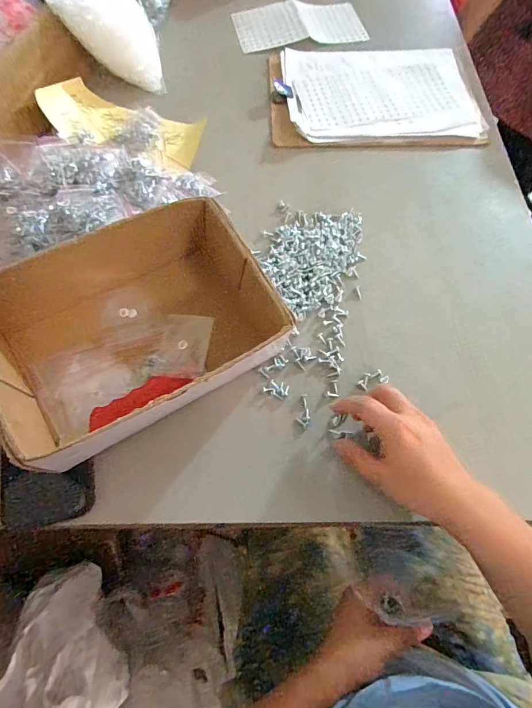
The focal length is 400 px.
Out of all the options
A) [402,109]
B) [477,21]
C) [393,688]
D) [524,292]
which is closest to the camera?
[393,688]

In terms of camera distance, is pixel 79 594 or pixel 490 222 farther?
pixel 79 594

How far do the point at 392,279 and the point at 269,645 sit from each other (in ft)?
1.517

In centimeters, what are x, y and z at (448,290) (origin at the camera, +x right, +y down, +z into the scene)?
(21.6, -7.5, 48.0)

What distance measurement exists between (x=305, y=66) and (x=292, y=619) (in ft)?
2.727

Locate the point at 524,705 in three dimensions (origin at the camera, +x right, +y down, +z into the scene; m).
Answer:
(0.274, 0.374, 0.430)

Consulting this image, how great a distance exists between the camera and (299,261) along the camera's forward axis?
0.492 metres

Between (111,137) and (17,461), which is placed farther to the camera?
(111,137)

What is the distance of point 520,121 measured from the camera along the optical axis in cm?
120.1

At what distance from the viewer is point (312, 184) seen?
558mm

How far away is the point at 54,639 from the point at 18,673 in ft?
0.227

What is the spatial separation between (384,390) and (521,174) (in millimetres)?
1336

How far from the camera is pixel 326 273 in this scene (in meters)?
0.491

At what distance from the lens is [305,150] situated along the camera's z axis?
0.586 m

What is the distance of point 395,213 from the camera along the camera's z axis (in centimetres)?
52.6

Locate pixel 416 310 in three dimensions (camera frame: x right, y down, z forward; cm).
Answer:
(17.6, -5.1, 47.1)

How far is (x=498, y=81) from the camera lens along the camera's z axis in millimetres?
1161

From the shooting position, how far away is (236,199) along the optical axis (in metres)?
0.548

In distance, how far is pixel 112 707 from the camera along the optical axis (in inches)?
22.22

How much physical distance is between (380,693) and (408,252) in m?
0.461

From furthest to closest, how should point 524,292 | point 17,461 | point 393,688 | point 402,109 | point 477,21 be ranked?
1. point 477,21
2. point 402,109
3. point 524,292
4. point 393,688
5. point 17,461

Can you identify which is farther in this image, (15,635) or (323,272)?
(15,635)

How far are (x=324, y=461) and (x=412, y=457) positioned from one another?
0.307ft
